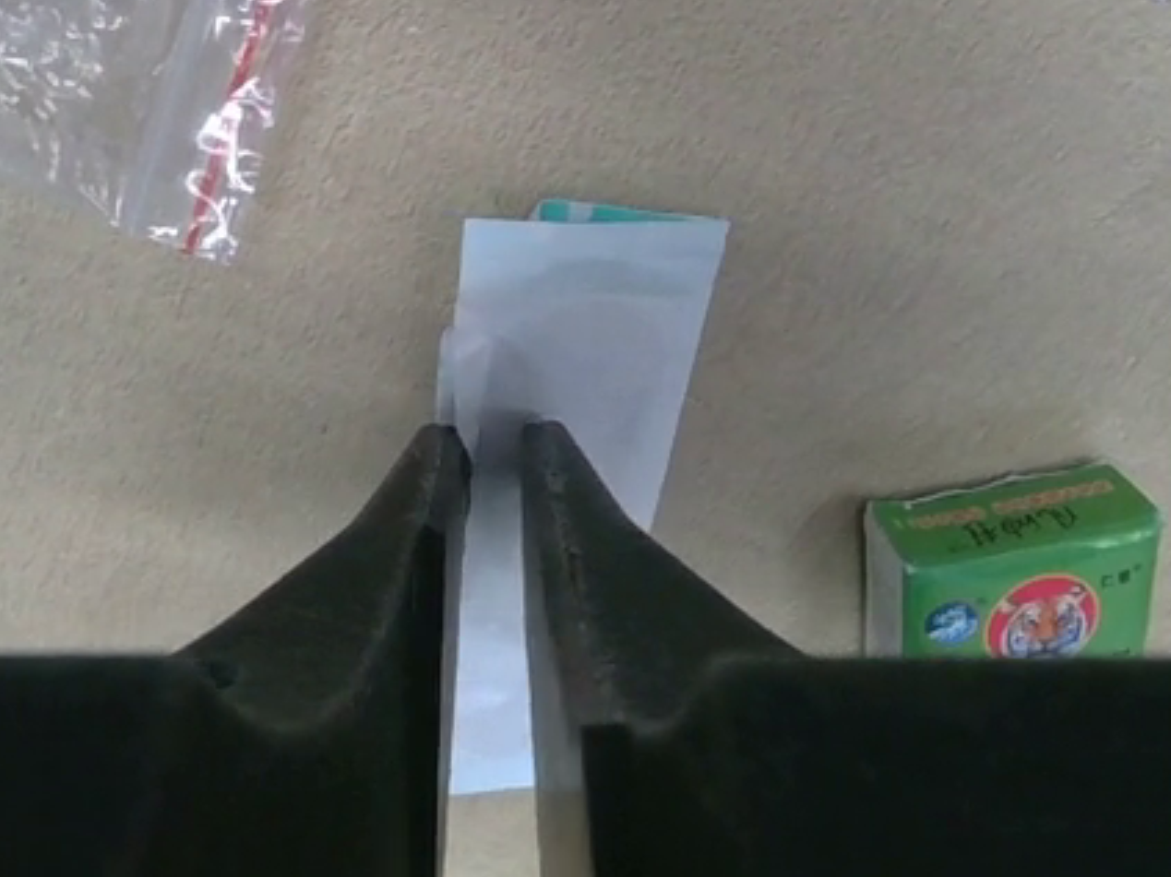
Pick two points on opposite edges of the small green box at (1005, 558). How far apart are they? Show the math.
Actual span ≈ 3.7 cm
Opposite edges: (865, 558), (1158, 558)
Apparent span = 1158 - 865 = 293 px
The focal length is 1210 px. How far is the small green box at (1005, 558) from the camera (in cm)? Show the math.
Depth = focal length × actual span / apparent span = 1210 × 3.7 / 293 = 15.3 cm
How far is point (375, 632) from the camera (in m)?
0.083
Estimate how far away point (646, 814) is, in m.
0.047
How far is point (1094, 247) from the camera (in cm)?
15.1
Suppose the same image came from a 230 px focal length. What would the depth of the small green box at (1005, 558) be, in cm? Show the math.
Depth = focal length × actual span / apparent span = 230 × 3.7 / 293 = 2.9 cm
